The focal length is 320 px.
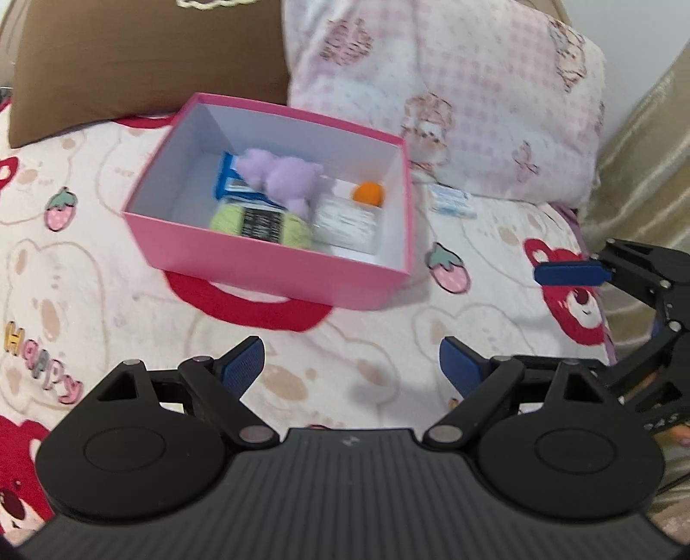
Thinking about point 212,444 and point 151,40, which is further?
point 151,40

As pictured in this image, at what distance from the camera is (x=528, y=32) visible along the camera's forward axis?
14.56 inches

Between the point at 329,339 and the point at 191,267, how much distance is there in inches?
6.77

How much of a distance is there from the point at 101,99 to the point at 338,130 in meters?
0.409

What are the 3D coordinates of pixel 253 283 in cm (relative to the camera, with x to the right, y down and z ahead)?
(-10.3, 1.9, 34.1)

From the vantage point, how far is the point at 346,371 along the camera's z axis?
0.336 m

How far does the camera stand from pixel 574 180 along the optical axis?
1.722ft

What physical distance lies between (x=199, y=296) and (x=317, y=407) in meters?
0.175

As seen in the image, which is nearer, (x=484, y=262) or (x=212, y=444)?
(x=212, y=444)

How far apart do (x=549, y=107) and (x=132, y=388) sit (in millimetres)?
651

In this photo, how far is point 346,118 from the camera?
0.414m

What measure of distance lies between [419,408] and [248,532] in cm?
33.6

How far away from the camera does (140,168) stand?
15.24 inches

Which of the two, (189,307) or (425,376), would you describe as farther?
(425,376)

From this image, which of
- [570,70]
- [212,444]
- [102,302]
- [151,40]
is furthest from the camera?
[570,70]

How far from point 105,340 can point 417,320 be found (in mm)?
371

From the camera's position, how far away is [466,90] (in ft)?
1.411

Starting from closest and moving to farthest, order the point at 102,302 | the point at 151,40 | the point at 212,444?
the point at 212,444
the point at 102,302
the point at 151,40

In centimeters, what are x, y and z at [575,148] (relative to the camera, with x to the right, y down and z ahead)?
(45.1, -23.3, 49.1)

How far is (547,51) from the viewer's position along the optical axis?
0.389 meters

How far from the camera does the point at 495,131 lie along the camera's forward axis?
46.7 centimetres

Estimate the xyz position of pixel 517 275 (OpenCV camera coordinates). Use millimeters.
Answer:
(276, 15, 476)

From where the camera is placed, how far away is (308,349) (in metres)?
0.337
